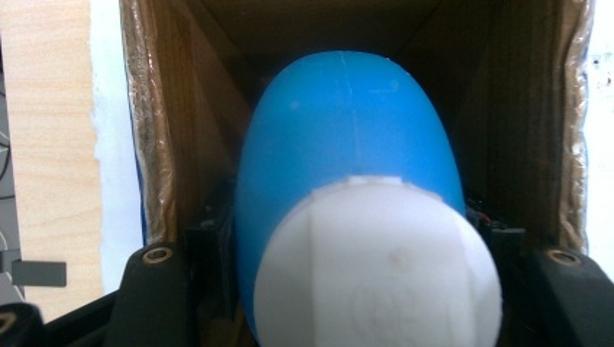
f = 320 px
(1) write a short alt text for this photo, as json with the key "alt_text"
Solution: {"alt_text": "a blue bottle with a white cap held by a black gripper over an open cardboard box"}
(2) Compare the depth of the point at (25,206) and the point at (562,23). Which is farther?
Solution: the point at (25,206)
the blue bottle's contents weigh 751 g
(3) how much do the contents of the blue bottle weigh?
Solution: the contents of the blue bottle weigh 751 g.
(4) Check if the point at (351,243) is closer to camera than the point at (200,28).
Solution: yes
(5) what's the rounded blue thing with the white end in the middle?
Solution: a plastic bottle
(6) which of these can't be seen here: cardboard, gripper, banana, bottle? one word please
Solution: banana
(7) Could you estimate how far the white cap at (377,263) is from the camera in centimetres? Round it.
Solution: 6 cm
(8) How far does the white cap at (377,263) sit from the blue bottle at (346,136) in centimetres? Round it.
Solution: 3 cm
